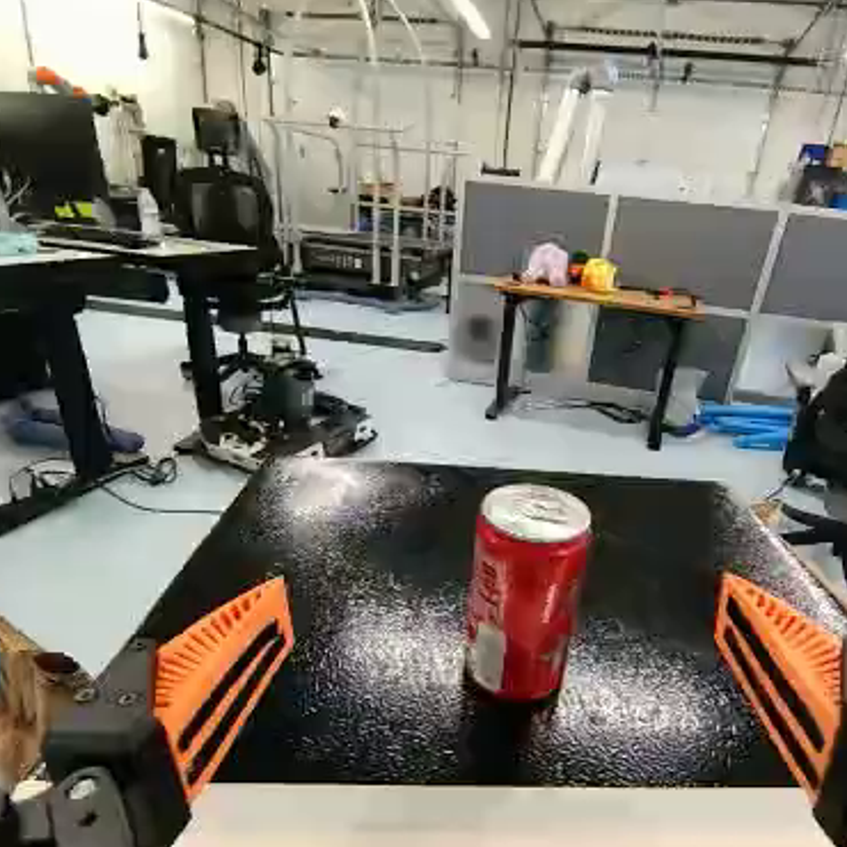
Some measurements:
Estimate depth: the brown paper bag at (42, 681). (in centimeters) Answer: 85.7 centimeters
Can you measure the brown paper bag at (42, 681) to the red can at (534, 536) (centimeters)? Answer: 99.6 centimeters
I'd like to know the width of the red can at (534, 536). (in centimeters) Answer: 5.7 centimeters
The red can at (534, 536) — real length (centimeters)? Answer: 11.7 centimeters
